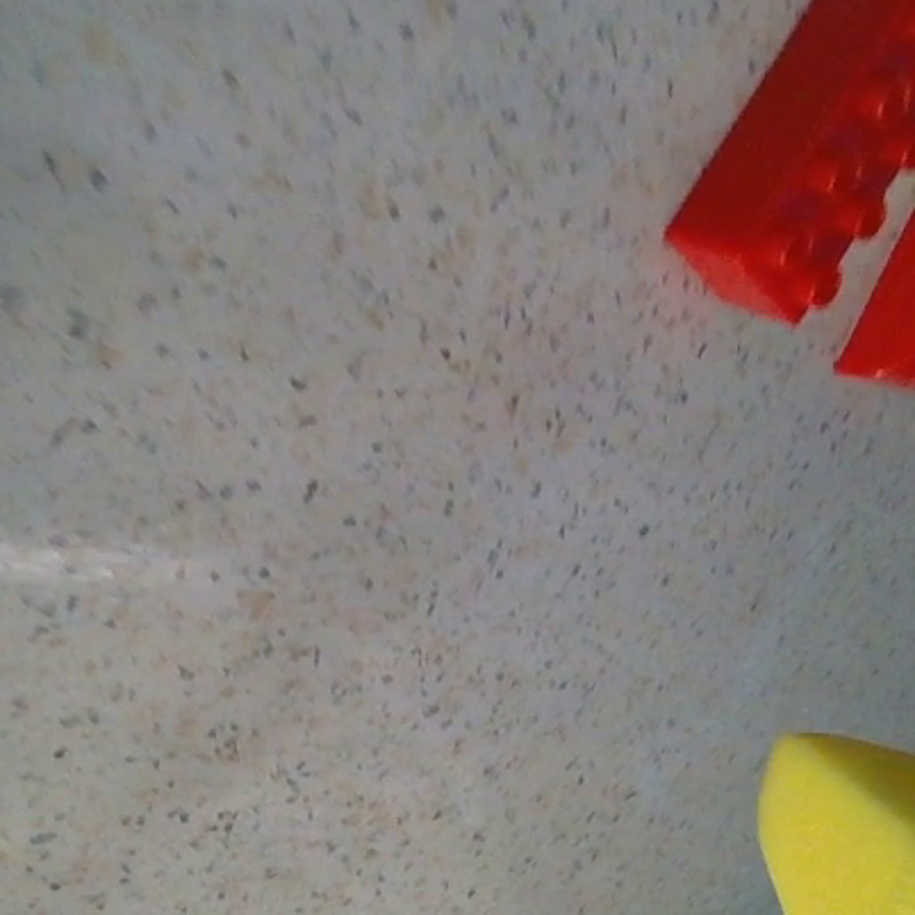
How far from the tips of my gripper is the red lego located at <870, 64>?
about 0.161 m
